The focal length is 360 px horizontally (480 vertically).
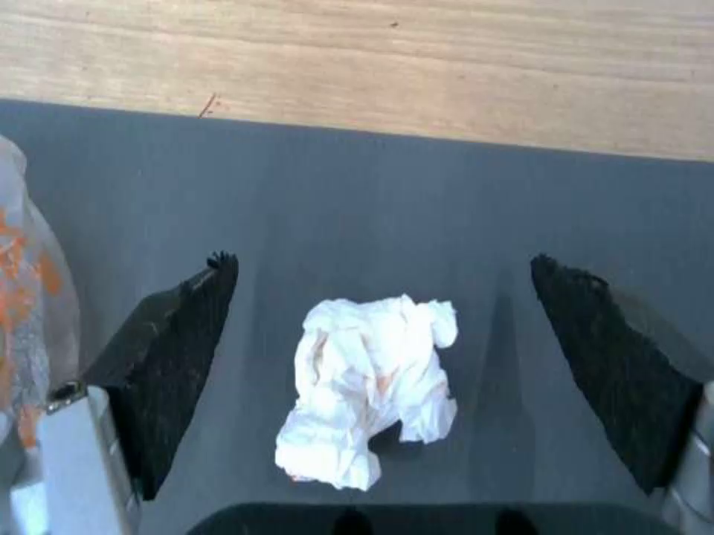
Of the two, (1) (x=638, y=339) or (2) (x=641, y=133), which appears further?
(2) (x=641, y=133)

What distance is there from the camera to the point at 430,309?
102 millimetres

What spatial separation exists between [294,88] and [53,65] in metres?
0.111

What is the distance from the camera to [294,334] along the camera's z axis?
0.410 feet

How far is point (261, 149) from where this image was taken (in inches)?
5.86

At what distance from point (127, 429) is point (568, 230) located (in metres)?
0.151

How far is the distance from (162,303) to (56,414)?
0.096ft

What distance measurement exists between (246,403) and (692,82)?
0.229m

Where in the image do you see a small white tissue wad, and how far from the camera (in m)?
(371, 386), 0.098 m

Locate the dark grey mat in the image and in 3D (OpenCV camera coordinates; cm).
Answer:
(371, 193), at (0.5, -2.2, 14.4)

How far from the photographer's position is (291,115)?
0.157 m

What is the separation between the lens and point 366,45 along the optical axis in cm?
17.2

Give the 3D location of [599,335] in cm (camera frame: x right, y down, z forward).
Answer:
(6.1, 1.3, 9.0)

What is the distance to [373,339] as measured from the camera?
0.101 meters

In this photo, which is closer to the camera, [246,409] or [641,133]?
[246,409]

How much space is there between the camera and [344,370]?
101 millimetres

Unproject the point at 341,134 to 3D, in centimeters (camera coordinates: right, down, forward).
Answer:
(-0.7, -4.2, 15.2)

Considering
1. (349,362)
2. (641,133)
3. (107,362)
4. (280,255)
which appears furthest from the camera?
(641,133)

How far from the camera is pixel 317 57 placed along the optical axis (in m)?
0.169
